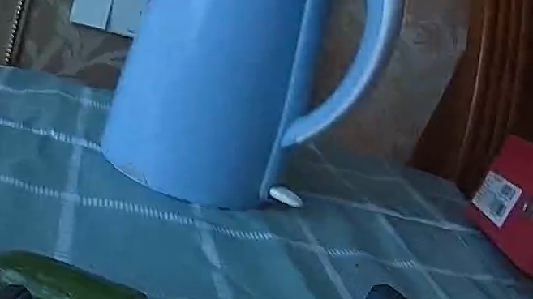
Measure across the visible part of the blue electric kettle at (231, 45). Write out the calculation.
Real size ≈ 18.2 cm
Edges: (141, 13), (364, 94)
Size in pixels = √((364 − 141)² + (94 − 13)²) = 237 px
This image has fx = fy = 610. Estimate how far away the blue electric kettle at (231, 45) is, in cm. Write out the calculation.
Distance from the camera = focal length × real size / size in pixels = 610 × 18.2 / 237 = 46.8 cm
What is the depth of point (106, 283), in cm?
25.2
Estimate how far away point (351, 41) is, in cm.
82.5
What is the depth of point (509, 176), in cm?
53.4
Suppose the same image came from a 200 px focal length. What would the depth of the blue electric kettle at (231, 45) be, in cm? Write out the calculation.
Distance from the camera = focal length × real size / size in pixels = 200 × 18.2 / 237 = 15.4 cm
